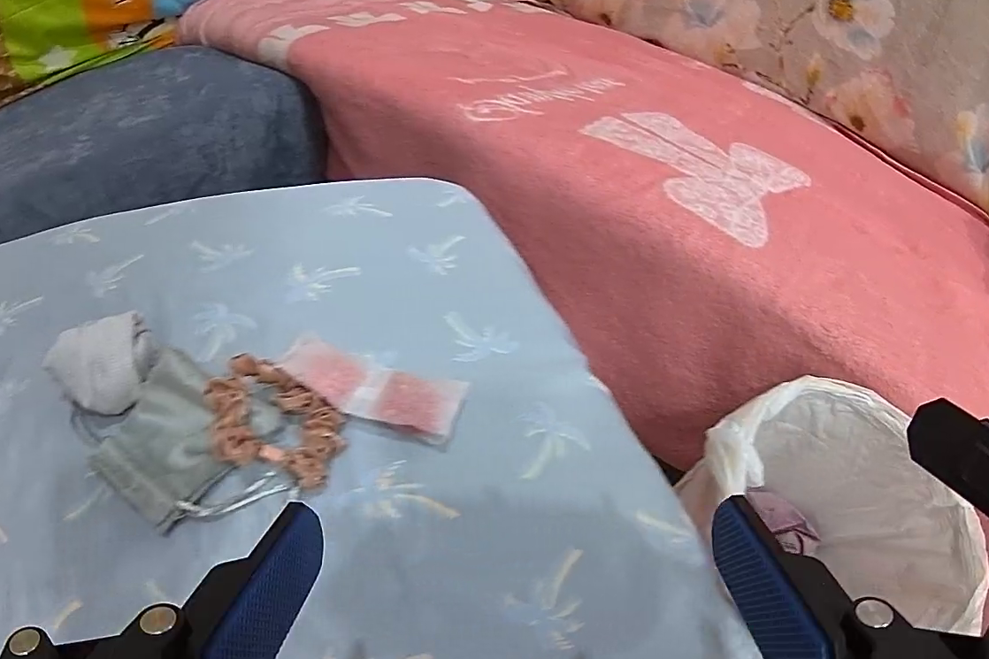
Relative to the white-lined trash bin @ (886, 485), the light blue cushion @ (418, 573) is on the left in the image.
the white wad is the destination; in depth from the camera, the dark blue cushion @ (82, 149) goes closer
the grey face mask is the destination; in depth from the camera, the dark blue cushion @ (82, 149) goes closer
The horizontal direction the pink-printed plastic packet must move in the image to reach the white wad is left.
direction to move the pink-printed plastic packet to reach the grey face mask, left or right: left
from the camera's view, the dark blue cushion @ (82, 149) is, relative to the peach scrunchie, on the left.
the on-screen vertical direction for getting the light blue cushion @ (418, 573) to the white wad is up
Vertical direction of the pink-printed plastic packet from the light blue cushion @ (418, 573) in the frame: up
